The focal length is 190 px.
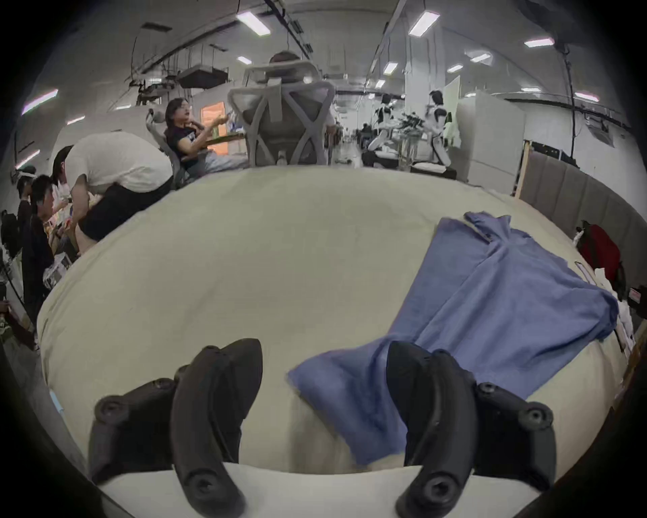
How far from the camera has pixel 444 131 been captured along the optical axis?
2.031 meters

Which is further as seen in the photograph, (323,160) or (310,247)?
(323,160)

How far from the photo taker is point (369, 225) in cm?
33.6

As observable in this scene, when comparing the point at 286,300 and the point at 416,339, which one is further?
the point at 286,300

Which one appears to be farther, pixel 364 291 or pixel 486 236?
pixel 486 236

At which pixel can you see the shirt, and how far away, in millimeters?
[490,298], 177 millimeters

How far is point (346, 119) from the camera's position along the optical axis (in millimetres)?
5401

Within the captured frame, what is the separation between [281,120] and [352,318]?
92.2cm

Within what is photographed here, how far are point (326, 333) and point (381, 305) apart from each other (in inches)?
2.57

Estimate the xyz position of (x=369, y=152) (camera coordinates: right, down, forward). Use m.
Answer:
(0.836, -1.958, 3.104)

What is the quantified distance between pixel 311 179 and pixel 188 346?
2.002ft

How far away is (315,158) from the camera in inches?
40.24

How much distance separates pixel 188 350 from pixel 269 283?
0.116 metres

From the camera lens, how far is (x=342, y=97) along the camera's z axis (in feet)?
16.677

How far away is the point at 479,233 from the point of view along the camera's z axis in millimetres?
302

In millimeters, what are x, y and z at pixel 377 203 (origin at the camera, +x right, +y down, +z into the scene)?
(127, -135, 435)

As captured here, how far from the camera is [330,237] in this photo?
0.299 meters

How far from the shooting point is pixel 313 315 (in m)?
0.179
